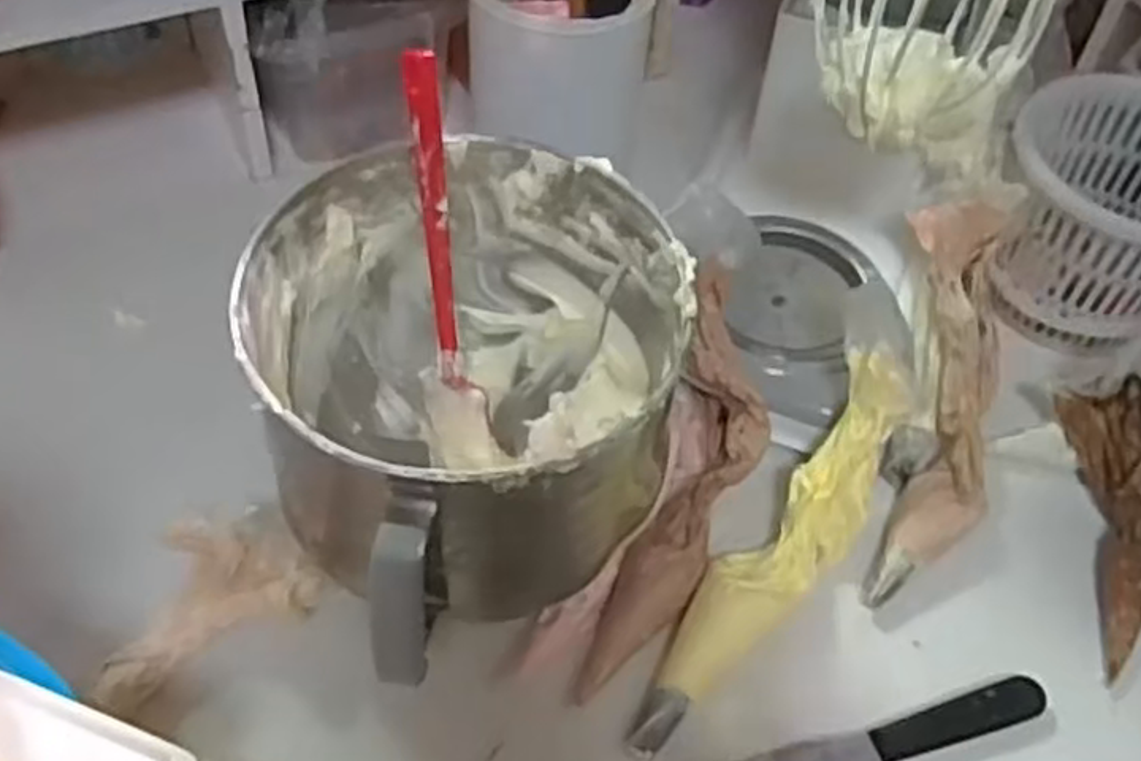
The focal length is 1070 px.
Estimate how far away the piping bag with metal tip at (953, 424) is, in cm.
71.9
